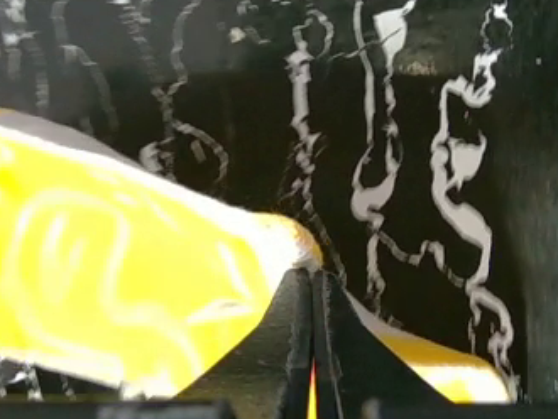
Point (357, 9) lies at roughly 11 in from the camera.
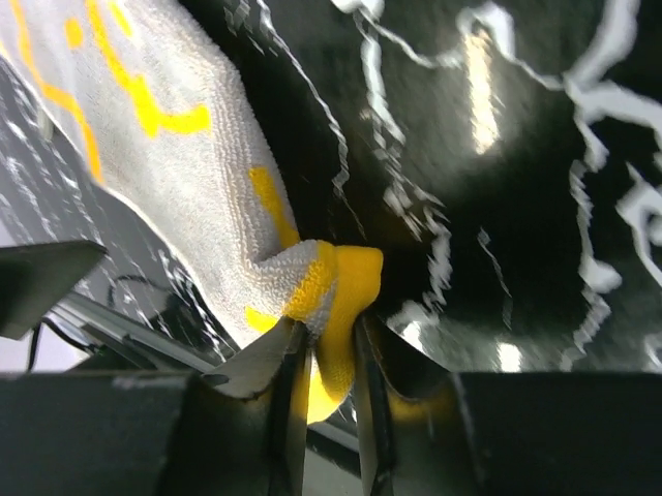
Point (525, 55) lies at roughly 3 in from the camera.
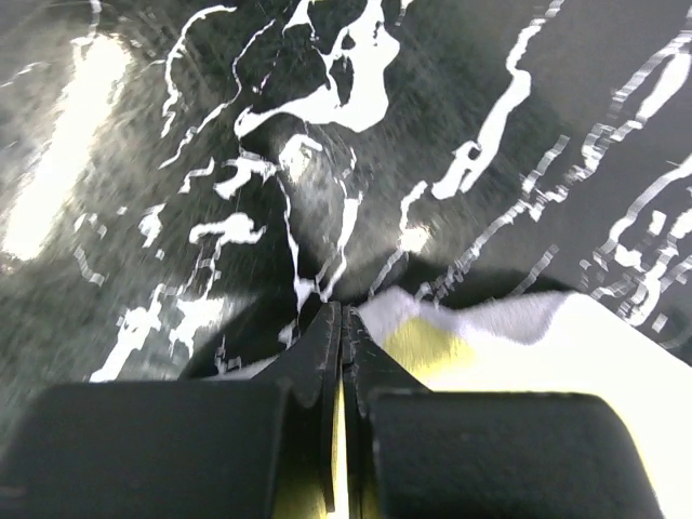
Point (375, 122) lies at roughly 5 in from the camera.
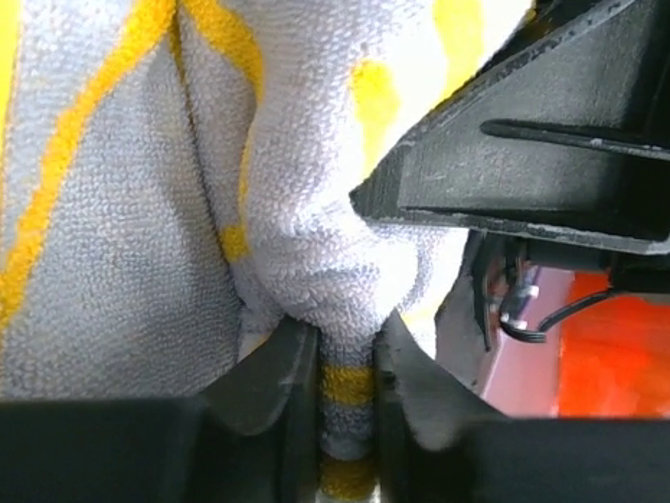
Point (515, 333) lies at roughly 14 in from the camera.
